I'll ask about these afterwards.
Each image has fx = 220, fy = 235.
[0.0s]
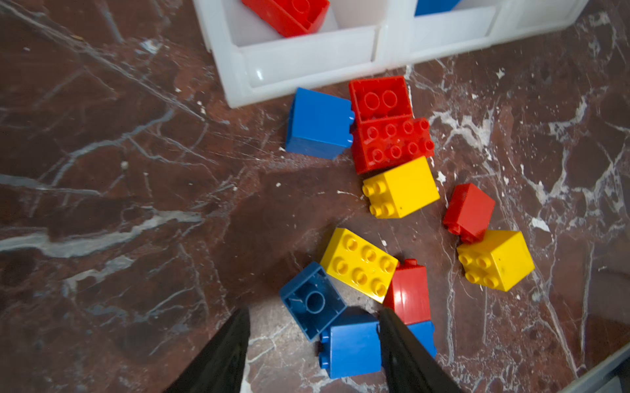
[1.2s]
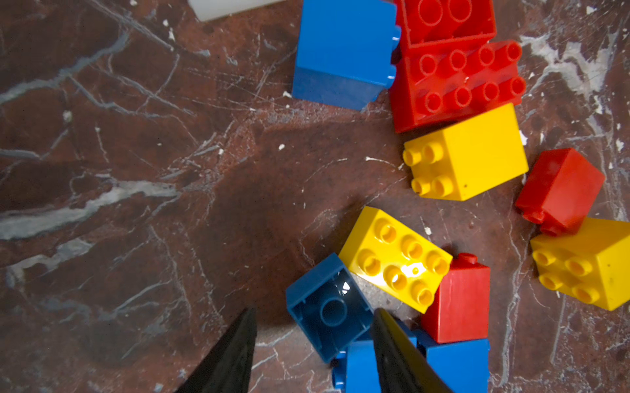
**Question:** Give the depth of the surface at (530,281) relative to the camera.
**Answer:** Around 148 millimetres

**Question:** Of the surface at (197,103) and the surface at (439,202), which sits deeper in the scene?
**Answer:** The surface at (439,202)

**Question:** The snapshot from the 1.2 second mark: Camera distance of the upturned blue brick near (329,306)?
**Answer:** Around 107 millimetres

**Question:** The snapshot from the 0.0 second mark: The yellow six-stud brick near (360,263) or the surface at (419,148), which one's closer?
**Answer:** The yellow six-stud brick near (360,263)

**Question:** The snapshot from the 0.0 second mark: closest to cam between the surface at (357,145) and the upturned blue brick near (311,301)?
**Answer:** The upturned blue brick near (311,301)

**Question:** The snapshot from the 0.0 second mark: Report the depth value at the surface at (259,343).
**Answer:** Around 153 millimetres

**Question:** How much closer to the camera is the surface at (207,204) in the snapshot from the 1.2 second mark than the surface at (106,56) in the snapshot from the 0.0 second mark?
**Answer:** 32 millimetres

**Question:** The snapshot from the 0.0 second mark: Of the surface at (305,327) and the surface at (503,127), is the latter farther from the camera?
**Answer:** Yes

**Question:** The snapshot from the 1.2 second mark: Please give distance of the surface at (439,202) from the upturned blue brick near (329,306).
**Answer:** Around 87 millimetres

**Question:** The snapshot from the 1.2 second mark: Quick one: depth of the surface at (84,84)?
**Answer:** Around 102 millimetres

